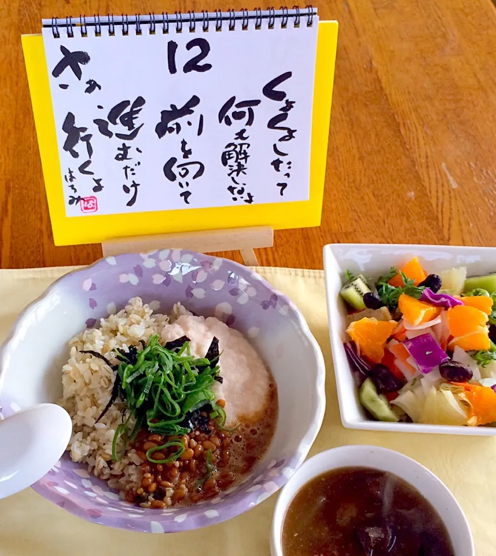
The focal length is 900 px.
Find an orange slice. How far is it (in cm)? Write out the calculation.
Pixel: (371, 336)
Edges: (362, 318), (381, 360)
Span in the image = sqrt((381 - 362)**2 + (360 - 318)**2) = 46 px
Actual span ~ 3.4 cm
Depth = focal length * actual span / span in the image = 900 * 3.4 / 46 = 66.5 cm
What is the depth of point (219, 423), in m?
0.622
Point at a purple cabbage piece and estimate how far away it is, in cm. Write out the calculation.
Pixel: (440, 299)
Edges: (421, 295), (462, 304)
Span in the image = sqrt((462 - 421)**2 + (304 - 295)**2) = 42 px
Actual span ~ 3.1 cm
Depth = focal length * actual span / span in the image = 900 * 3.1 / 42 = 66.4 cm
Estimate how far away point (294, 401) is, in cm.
61.5
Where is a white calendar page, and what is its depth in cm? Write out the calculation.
Pixel: (182, 116)
Edges: (57, 123), (311, 109)
Span in the image = sqrt((311 - 57)**2 + (123 - 109)**2) = 254 px
Actual span ~ 17.5 cm
Depth = focal length * actual span / span in the image = 900 * 17.5 / 254 = 62.0 cm
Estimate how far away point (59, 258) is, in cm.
73.9
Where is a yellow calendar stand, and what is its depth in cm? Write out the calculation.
Pixel: (184, 220)
Edges: (45, 186), (323, 176)
Span in the image = sqrt((323 - 45)**2 + (186 - 176)**2) = 278 px
Actual span ~ 20.7 cm
Depth = focal length * actual span / span in the image = 900 * 20.7 / 278 = 67.0 cm
